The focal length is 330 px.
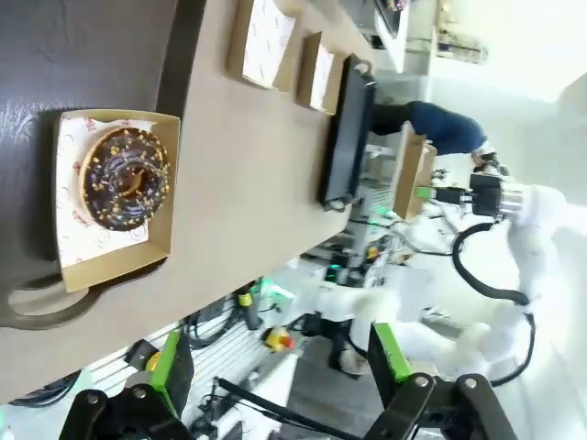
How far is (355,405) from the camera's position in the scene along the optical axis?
3.276m

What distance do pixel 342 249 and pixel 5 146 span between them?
261.4cm

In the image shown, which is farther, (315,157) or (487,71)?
(487,71)

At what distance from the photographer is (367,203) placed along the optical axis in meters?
2.617

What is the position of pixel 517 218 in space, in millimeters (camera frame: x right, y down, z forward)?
(497, -18, 600)

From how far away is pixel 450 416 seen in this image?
8.9 cm

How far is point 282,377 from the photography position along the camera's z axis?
1.227m

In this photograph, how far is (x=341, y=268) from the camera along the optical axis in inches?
107.90

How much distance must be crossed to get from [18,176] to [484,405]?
31.1 cm

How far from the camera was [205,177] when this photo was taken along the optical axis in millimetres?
425

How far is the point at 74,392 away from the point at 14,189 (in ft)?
1.226

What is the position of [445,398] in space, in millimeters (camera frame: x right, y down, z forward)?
(52, 57, 92)

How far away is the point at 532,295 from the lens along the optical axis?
58.9cm

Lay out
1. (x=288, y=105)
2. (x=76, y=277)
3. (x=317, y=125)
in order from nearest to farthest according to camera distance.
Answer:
(x=76, y=277)
(x=288, y=105)
(x=317, y=125)

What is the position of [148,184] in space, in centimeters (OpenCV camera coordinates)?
(-12.7, -3.8, 28.4)

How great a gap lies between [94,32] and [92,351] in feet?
1.044

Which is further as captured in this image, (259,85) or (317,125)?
(317,125)

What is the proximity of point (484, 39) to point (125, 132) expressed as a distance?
4634mm

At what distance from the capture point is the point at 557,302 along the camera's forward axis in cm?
231.3

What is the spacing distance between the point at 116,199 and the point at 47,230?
7.0cm

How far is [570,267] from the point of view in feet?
7.418

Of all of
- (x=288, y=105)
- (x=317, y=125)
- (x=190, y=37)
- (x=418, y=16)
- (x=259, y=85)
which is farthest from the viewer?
(x=418, y=16)
